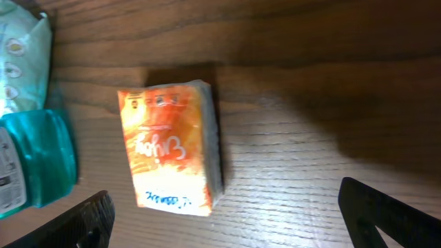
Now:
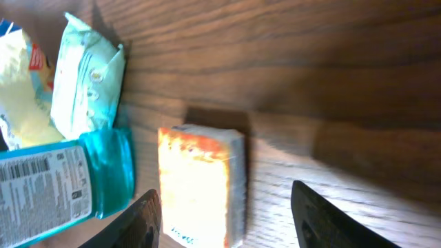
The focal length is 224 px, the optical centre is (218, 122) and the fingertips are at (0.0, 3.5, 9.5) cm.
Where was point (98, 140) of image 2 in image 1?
[26, 121]
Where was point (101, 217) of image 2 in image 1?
[39, 206]
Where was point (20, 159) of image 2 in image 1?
out of view
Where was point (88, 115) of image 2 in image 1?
[10, 95]
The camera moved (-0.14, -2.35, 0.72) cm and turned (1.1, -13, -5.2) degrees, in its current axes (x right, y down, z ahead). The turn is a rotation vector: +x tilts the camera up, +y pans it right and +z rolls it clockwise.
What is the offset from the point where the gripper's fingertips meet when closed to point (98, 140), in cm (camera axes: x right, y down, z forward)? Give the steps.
In image 1: (26, 121)
Lens distortion: small
Corrected for the turn = (26, 121) rotated by (-1.1, 13, 5.2) degrees = (101, 112)
Shift in y = 112 - 140 = -28 px
Pixels from centre = 112 - 122 = -10 px
Depth = (focal length * move down - pixels from centre * move ahead) / shift = (224 * (-2.35) - (-10) * 0.72) / (-28) = (-526.4 - (-7.2)) / (-28) = -519.2 / (-28) = 18.5 cm
Right of the camera = (x - centre x) * depth / focal length = (98 - 218) * 18.5 / 224 = -9.9 cm
Down from the camera = (y - centre y) * depth / focal length = (140 - 122) * 18.5 / 224 = 1.5 cm
Offset = (right, down, depth) - fingertips = (-9.9, 1.5, 18.5) - (0.0, 3.5, 9.5) = (-9.9, -2.0, 9.0) cm
Would the fingertips close on that exact spot? no
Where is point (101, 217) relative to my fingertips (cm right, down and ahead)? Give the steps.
In image 1: (39, 206)
Lens distortion: small
Corrected for the turn = (39, 206) rotated by (-1.1, 13, 5.2) degrees = (104, 187)
Shift in y = 187 - 217 = -30 px
Pixels from centre = 187 - 122 = 65 px
Depth = (focal length * move down - pixels from centre * move ahead) / shift = (224 * (-2.35) - 65 * 0.72) / (-30) = (-526.4 - 46.8) / (-30) = -573.2 / (-30) = 19.1 cm
Right of the camera = (x - centre x) * depth / focal length = (101 - 218) * 19.1 / 224 = -10.0 cm
Down from the camera = (y - centre y) * depth / focal length = (217 - 122) * 19.1 / 224 = 8.1 cm
Offset = (right, down, depth) - fingertips = (-10.0, 8.1, 19.1) - (0.0, 3.5, 9.5) = (-10.0, 4.6, 9.6) cm
Would the fingertips close on that exact spot? no
